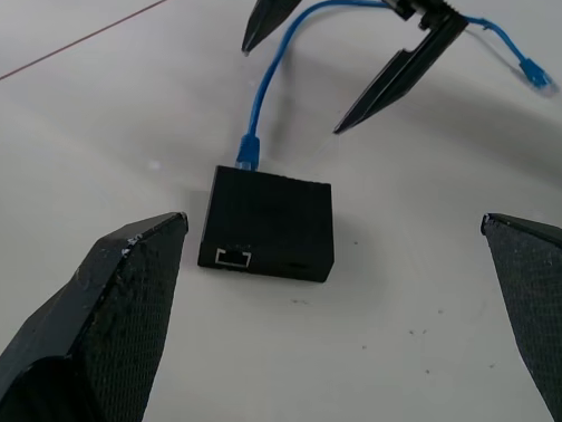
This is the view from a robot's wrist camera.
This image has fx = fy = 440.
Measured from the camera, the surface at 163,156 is 0.214 meters away.
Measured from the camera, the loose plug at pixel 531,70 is 0.329 meters away.
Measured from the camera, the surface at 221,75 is 0.263 meters away.
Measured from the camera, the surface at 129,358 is 0.072 meters away.
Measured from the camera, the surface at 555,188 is 0.257 meters away.
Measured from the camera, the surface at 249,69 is 0.271 meters away.
